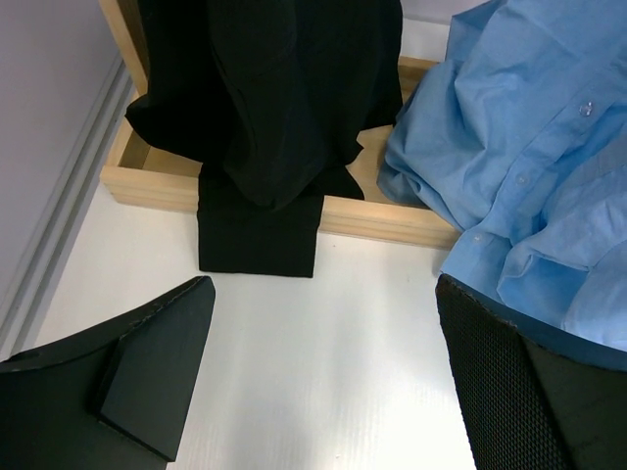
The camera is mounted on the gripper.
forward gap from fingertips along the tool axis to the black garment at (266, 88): 89 millimeters.
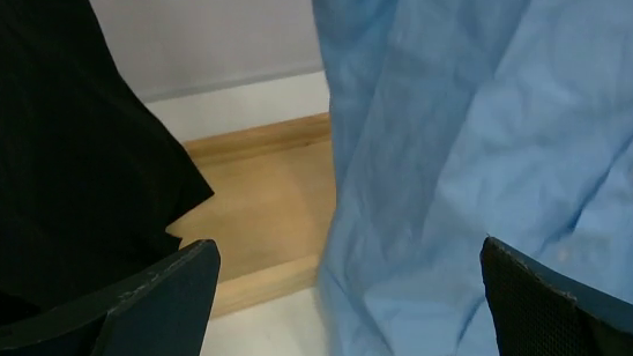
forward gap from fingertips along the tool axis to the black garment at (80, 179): 129 millimeters.
